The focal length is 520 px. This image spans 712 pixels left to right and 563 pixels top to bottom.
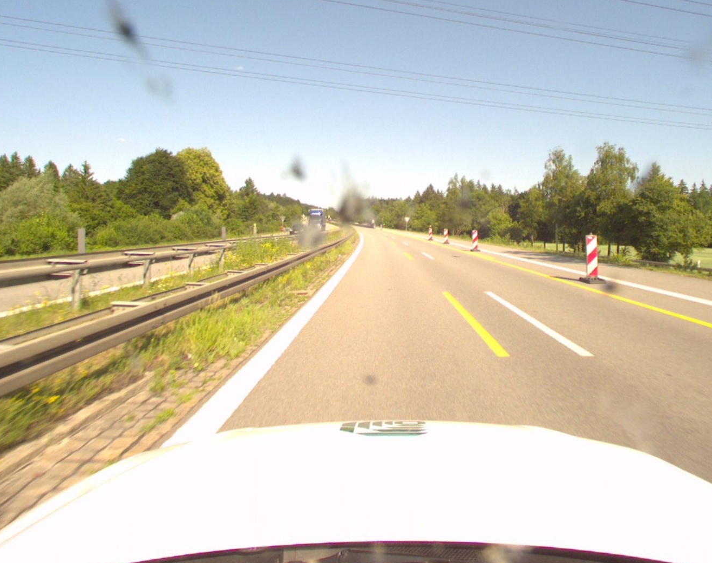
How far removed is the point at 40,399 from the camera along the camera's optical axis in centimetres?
401

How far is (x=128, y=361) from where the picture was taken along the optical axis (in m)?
5.35

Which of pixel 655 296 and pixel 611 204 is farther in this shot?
pixel 611 204

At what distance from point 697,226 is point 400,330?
57.0 m

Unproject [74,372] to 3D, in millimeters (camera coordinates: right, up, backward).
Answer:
(-2327, -724, -4554)

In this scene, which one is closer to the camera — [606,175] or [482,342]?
[482,342]

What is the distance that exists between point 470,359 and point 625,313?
4191 mm

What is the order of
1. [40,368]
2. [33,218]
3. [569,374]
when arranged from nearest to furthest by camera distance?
[40,368]
[569,374]
[33,218]

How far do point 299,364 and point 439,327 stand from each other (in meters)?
2.59

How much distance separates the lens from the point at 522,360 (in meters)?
5.94

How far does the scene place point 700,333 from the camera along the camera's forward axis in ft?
23.2

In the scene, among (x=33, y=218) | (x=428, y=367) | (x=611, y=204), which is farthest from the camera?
(x=611, y=204)

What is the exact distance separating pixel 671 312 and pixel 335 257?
16661mm

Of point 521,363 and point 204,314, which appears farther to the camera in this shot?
point 204,314

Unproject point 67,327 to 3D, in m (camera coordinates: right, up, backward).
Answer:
(-2.58, -0.39, -4.89)

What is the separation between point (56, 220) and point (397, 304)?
25066 millimetres

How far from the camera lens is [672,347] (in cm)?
635

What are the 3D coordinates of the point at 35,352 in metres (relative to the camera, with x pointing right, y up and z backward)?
(-2.19, -0.46, -3.76)

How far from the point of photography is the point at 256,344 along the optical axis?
7196 millimetres

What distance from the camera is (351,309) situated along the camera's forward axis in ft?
33.1

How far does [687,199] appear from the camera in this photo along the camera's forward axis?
55.1 m

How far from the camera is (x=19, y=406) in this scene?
3836 mm

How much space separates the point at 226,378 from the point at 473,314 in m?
4.77
